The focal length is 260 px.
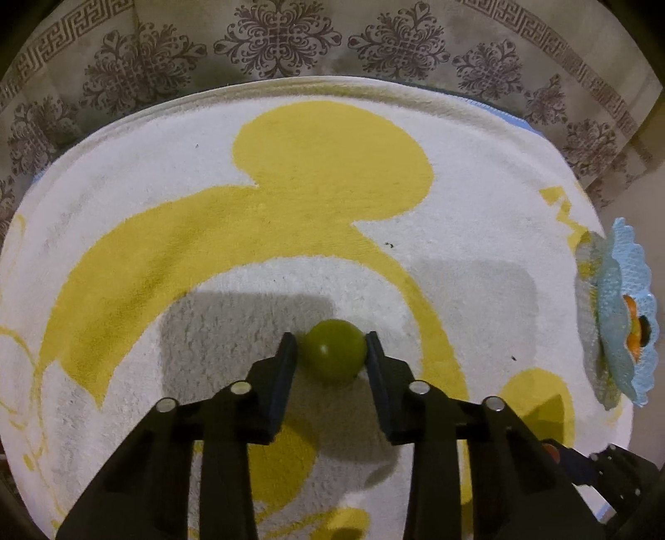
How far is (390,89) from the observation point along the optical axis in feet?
0.65

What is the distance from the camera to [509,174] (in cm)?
18.9

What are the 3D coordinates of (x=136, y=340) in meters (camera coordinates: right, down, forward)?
(-0.108, 0.037, 0.109)

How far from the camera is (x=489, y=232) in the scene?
0.539 ft

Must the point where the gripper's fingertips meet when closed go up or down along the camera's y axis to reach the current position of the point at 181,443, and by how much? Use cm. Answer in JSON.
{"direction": "down", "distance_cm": 1.7}

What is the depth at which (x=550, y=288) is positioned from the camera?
154mm

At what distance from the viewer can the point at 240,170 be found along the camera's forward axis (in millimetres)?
156

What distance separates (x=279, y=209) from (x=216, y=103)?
0.484 ft

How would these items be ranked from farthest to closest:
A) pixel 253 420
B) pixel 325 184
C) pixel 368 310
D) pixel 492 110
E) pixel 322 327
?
pixel 492 110 > pixel 325 184 > pixel 368 310 > pixel 322 327 > pixel 253 420

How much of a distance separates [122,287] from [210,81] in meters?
0.25

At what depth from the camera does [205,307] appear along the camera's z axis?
12.3 centimetres

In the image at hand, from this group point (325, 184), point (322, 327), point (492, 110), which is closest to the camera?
point (322, 327)

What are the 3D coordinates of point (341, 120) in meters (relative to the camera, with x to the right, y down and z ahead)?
(0.010, -0.131, 0.191)

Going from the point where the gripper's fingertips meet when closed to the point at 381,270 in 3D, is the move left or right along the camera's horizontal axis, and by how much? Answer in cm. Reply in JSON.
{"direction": "right", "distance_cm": 2.9}

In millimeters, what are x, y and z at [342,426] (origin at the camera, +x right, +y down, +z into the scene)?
(6, 78, 114)

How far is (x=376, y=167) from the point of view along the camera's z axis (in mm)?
172

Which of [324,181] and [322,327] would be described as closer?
[322,327]

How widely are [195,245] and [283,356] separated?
8.3 centimetres

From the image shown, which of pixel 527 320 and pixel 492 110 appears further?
pixel 492 110

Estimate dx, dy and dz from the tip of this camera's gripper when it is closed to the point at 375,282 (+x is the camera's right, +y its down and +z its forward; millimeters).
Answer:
(25, -30, 10)

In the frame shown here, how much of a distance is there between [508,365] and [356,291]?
0.12 m

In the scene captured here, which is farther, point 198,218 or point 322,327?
point 198,218

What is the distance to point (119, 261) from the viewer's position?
118 mm

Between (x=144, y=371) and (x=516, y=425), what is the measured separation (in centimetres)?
16.7

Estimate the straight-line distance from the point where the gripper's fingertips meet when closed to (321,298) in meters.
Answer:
0.02

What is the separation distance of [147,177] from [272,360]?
0.529 feet

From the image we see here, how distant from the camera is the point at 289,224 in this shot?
14.5cm
